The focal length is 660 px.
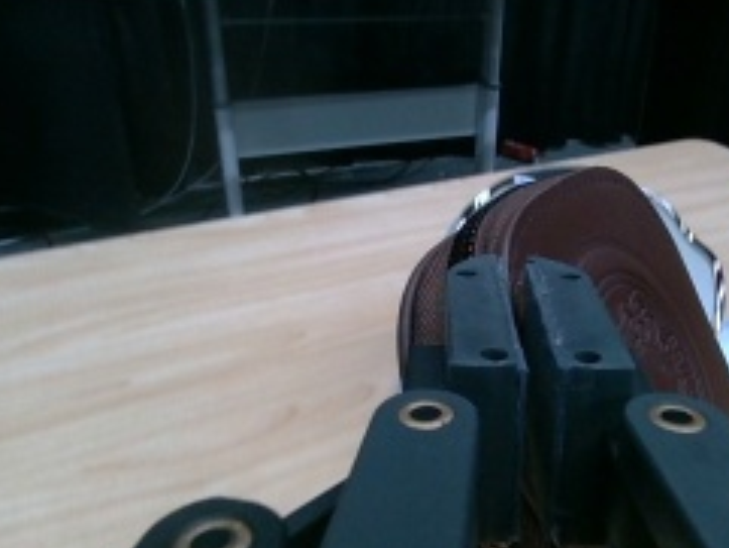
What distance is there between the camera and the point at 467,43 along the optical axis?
1.832 metres

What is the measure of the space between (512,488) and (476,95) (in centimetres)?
194.2

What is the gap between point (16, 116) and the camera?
5.375ft

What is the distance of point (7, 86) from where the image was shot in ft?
5.249

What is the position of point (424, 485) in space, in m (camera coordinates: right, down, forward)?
(0.006, 0.020, 0.060)

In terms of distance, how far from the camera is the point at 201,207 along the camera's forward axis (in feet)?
6.555

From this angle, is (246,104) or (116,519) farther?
(246,104)

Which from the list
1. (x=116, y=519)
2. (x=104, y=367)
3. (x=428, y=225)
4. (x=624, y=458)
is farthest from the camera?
(x=428, y=225)

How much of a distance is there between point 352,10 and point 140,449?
1560 mm

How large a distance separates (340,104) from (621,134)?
1.266 m

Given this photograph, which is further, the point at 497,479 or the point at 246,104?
the point at 246,104

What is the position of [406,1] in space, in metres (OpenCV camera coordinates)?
(0.115, -0.718, 1.729)

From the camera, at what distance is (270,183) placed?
2181 millimetres

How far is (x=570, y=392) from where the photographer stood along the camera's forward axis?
75mm

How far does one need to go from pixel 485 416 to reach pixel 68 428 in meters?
0.312

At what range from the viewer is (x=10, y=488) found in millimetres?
309

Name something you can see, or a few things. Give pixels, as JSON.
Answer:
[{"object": "pouch", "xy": [630, 277]}]

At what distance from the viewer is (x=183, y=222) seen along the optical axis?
1966mm
